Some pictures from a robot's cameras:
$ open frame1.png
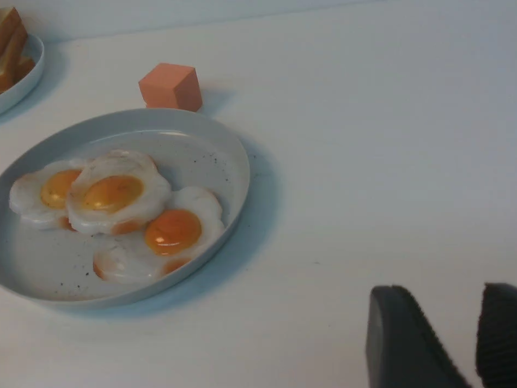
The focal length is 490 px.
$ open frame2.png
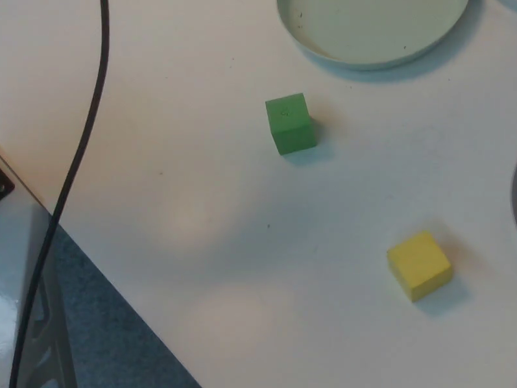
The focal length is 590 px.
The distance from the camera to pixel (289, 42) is 584 mm.
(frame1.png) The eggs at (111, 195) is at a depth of 331 mm.
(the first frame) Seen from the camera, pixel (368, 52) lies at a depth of 460 mm.
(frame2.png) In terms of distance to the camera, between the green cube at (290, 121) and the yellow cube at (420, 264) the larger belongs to the green cube.
